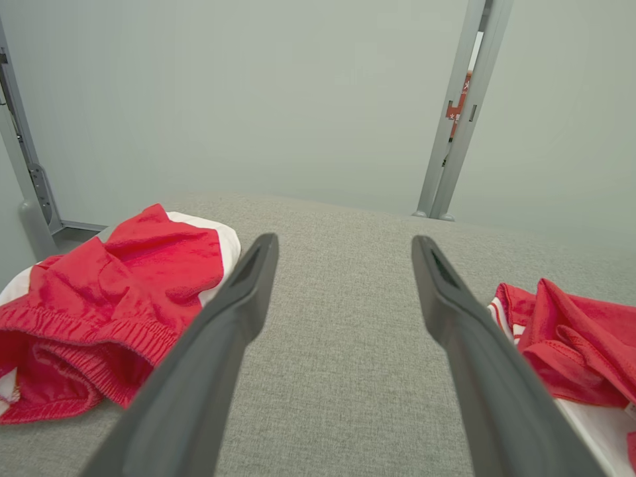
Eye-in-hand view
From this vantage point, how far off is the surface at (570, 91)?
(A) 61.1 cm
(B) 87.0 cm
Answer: A
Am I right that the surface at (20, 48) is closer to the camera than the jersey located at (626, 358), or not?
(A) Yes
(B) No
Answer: B
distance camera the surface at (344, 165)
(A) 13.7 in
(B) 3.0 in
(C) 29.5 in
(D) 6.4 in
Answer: C
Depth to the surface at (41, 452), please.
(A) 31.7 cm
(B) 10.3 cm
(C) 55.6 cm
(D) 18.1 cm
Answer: D
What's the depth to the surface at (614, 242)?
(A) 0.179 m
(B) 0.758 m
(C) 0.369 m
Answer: B
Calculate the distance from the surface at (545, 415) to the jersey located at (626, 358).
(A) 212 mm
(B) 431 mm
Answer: A
